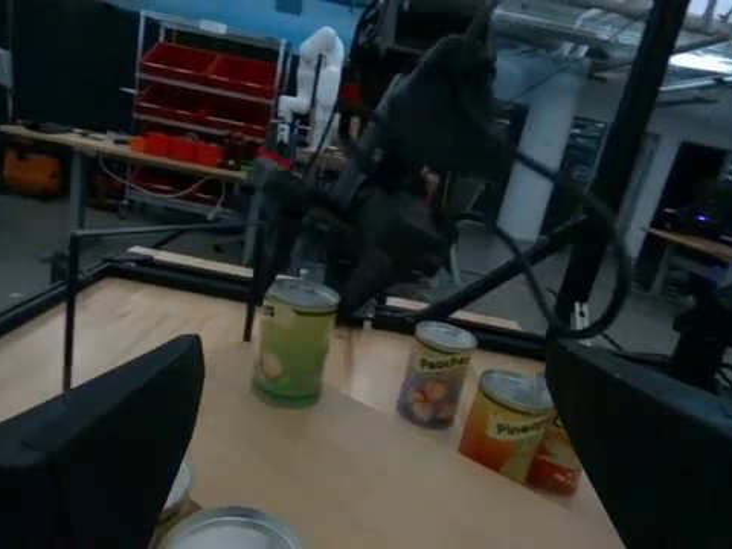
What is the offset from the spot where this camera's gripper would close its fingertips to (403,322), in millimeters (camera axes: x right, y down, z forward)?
(55, 58, 699)

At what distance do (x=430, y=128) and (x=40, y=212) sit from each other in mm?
4604

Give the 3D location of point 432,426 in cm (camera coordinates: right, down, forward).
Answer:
(7.3, 16.7, 54.7)

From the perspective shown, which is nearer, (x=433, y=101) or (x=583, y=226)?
(x=433, y=101)

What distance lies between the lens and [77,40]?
3563 millimetres

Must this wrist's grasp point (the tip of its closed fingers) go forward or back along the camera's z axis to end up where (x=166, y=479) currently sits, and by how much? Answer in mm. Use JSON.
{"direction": "back", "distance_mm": 24}

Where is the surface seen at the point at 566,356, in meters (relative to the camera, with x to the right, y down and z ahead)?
(0.041, 0.017, 0.104)

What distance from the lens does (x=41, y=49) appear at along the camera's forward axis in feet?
11.49

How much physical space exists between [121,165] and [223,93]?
89.5cm

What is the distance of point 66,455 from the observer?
5.8cm

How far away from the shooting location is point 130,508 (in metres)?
0.07

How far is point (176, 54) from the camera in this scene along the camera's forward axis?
3.51m

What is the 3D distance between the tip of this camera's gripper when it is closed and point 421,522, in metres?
0.27

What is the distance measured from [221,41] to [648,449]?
432.1cm

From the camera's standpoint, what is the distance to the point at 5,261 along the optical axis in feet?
9.41

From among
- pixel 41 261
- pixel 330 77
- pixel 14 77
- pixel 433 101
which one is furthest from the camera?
pixel 14 77

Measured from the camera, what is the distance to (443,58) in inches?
11.92

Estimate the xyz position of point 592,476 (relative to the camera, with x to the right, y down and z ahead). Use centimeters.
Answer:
(4.3, 3.9, 9.5)

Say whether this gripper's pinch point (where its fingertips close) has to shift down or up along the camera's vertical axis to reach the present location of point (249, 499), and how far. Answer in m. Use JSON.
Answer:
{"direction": "down", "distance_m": 0.128}

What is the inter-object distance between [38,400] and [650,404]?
19.35 inches

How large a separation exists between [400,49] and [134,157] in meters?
3.02

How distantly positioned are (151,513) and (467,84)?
0.29 meters

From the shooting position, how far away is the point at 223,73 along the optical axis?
140.61 inches

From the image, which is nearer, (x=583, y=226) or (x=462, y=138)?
(x=462, y=138)

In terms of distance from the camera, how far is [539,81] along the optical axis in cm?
519.5

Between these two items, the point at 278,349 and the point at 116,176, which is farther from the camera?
the point at 116,176

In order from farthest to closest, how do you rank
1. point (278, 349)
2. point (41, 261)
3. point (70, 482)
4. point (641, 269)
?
point (641, 269) → point (41, 261) → point (278, 349) → point (70, 482)
